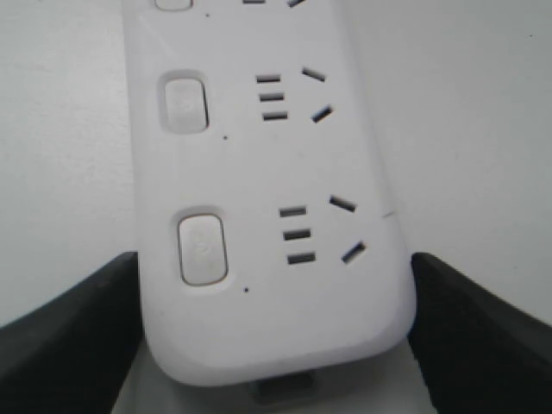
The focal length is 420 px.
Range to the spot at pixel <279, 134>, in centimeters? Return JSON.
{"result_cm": 11.0}
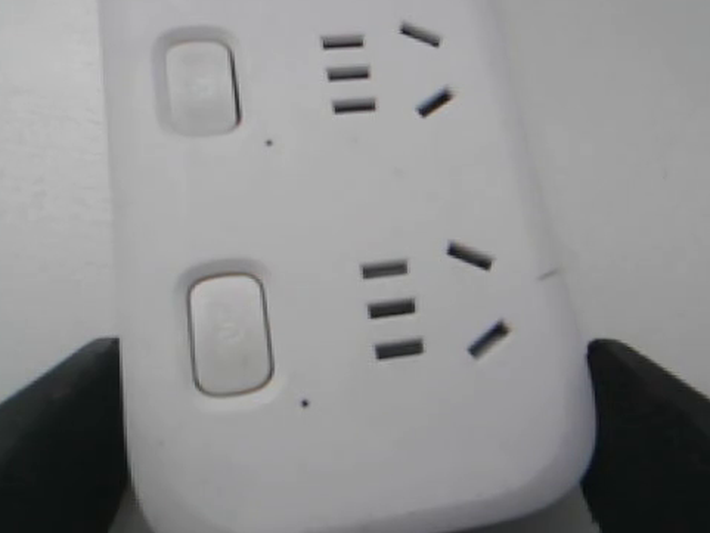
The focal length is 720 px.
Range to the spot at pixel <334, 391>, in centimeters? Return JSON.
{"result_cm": 9.7}
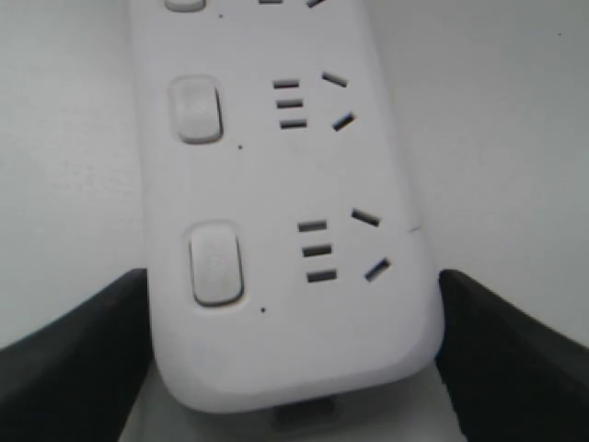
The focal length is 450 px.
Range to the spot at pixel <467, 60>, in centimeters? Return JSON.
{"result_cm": 17.1}
